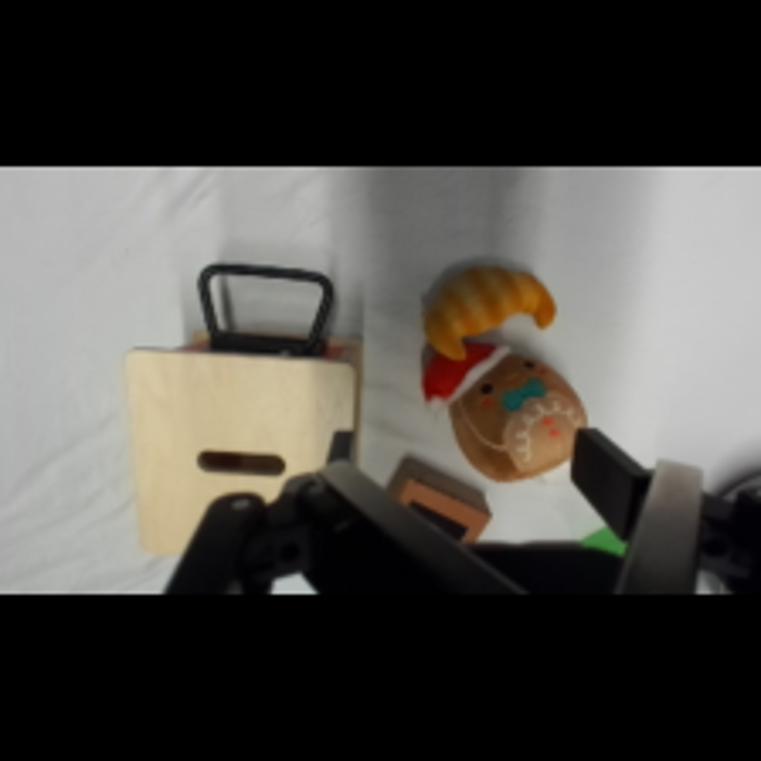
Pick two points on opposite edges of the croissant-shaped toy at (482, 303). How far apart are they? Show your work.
Real span ≈ 11.1 cm
Opposite edges: (421, 325), (543, 282)
Apparent span = √((543 − 421)² + (325 − 282)²) = 129 px
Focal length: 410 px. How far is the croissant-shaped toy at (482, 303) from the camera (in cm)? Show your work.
Distance from the camera = focal length × real span ÷ apparent span = 410 × 11.1 ÷ 129 = 35.3 cm
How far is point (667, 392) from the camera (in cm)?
39.1
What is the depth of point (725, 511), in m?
0.105
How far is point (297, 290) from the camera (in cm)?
36.7
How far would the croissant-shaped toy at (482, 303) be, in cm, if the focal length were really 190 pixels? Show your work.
Distance from the camera = focal length × real span ÷ apparent span = 190 × 11.1 ÷ 129 = 16.3 cm
